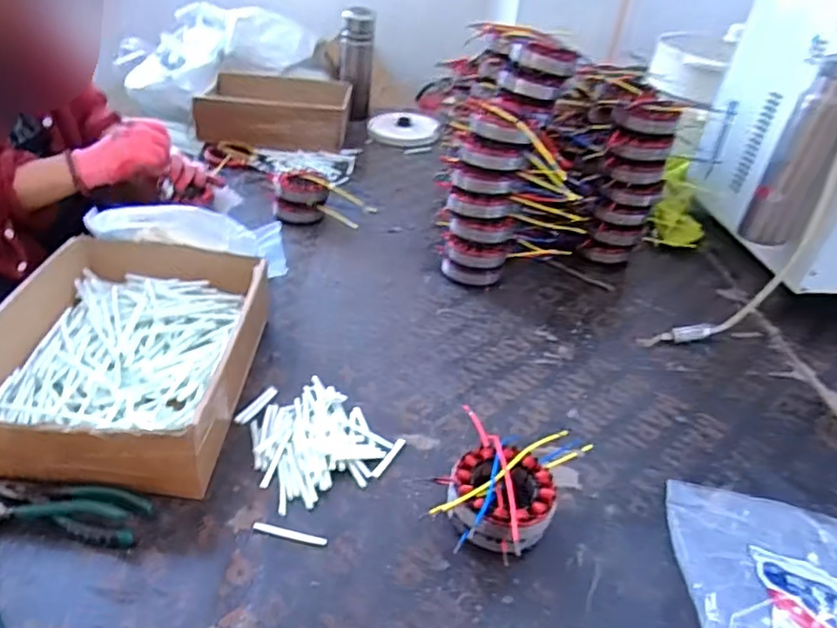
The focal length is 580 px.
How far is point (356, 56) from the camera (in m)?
1.314
